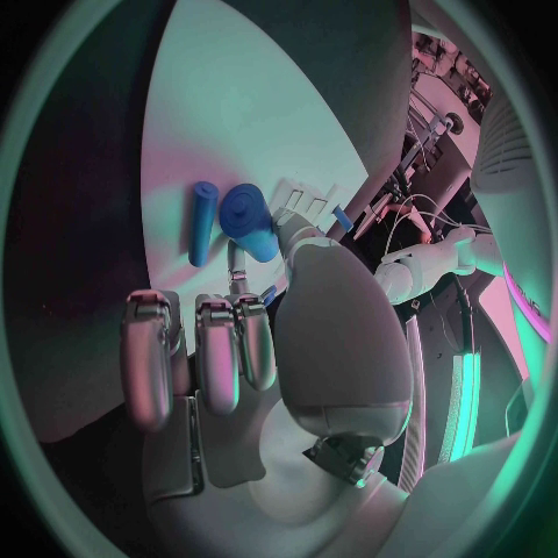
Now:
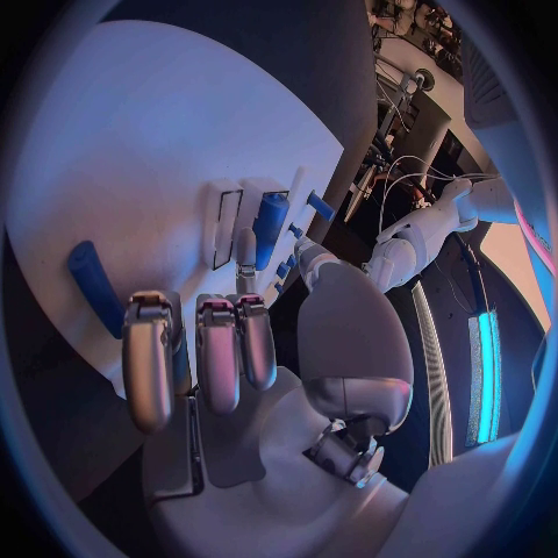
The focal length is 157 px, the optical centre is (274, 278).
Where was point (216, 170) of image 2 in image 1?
[290, 172]
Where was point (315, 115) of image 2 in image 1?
[354, 149]
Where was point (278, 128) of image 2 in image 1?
[330, 154]
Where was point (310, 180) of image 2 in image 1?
[340, 196]
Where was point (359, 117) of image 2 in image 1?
[386, 152]
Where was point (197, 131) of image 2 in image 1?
[290, 144]
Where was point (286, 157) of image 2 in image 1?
[329, 175]
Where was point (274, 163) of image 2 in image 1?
[321, 177]
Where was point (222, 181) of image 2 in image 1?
[291, 181]
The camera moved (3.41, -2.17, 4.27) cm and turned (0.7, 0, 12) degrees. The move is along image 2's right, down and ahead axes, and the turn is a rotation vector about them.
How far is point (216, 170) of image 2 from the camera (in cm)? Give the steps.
In image 1: (290, 172)
Lens distortion: too large to triangulate
Depth by eye: about 8.4 cm
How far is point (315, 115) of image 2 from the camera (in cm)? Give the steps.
In image 1: (354, 149)
Lens distortion: too large to triangulate
Depth by eye: about 12.4 cm
